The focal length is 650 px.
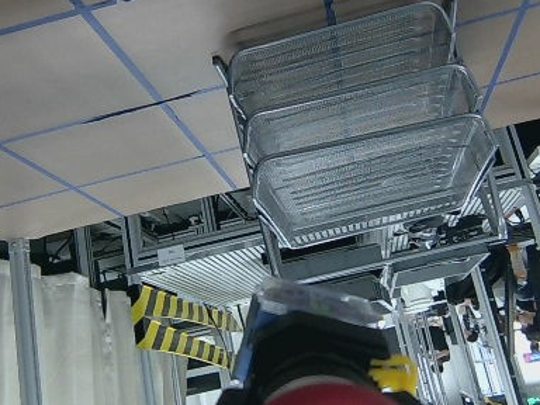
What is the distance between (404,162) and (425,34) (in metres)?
0.155

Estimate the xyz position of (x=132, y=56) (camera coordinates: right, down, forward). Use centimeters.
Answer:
(-15.6, -16.6, 73.6)

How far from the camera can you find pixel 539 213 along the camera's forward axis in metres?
1.820

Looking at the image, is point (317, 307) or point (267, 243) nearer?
point (317, 307)

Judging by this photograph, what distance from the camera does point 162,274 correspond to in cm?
206.4

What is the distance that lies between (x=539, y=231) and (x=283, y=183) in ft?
4.148

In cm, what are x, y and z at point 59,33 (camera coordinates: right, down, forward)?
(-21.6, -17.4, 66.5)

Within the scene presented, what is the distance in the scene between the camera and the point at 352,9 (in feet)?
2.393

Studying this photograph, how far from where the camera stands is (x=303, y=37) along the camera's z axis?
2.428 feet

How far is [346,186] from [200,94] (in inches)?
9.01

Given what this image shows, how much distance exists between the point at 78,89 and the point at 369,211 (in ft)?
1.449

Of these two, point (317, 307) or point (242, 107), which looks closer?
point (317, 307)

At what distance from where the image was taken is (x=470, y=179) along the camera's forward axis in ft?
2.791

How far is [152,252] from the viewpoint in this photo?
6.453ft

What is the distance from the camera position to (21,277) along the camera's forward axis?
1356 millimetres

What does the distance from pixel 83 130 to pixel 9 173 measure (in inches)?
7.25

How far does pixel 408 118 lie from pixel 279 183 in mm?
171

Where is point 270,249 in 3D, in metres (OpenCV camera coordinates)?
(0.001, 0.066, 0.915)

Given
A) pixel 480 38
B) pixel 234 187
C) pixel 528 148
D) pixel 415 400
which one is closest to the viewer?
pixel 415 400

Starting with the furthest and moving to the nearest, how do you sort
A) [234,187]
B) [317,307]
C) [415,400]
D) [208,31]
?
[234,187] > [208,31] > [317,307] > [415,400]

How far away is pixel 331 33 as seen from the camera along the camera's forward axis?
746 millimetres

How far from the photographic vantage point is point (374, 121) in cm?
77.2

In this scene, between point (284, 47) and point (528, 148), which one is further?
point (528, 148)
